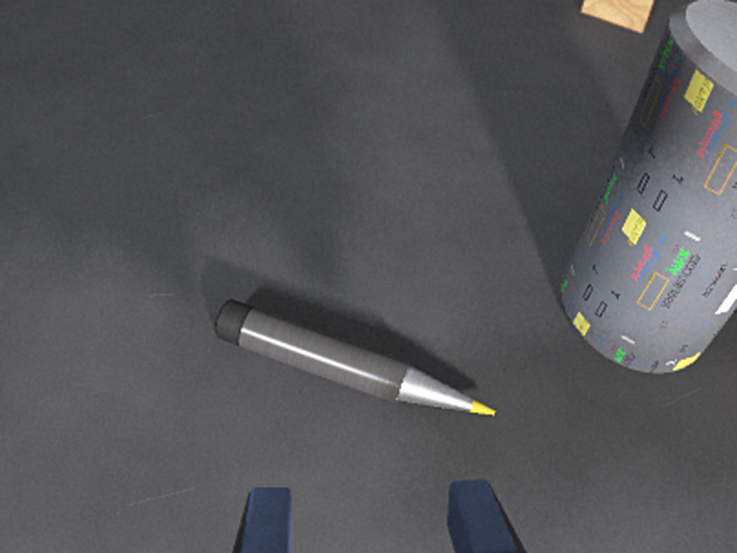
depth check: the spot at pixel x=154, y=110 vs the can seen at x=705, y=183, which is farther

The spot at pixel x=154, y=110.

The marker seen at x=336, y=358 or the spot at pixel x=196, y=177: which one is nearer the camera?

The marker seen at x=336, y=358.

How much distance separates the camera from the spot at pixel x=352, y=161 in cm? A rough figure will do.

Approx. 31 centimeters.

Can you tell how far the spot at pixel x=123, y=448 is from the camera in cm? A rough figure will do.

Approx. 21 centimeters.

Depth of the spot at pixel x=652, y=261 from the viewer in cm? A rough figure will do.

Approx. 21 centimeters.

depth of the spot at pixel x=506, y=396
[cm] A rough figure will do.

Approx. 24 centimeters.

